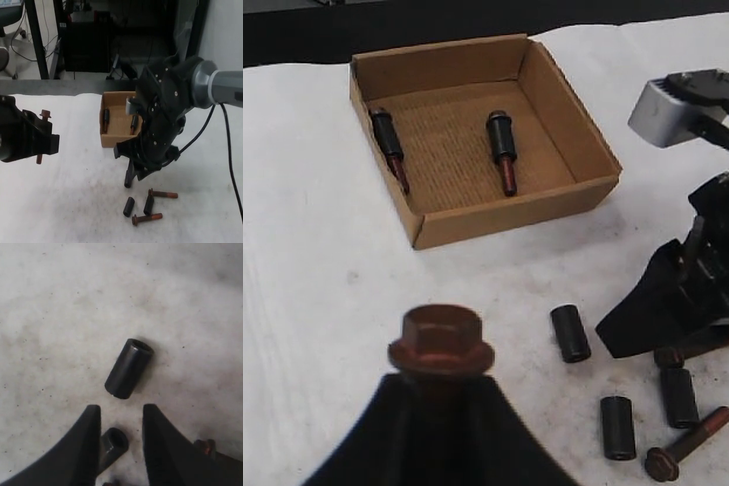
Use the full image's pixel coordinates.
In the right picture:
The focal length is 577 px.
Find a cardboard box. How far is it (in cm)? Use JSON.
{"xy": [565, 117], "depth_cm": 45.4}
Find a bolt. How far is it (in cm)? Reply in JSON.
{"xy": [442, 341], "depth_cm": 10.5}
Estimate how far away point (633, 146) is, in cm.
48.6
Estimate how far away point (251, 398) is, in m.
0.32
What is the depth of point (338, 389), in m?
0.33
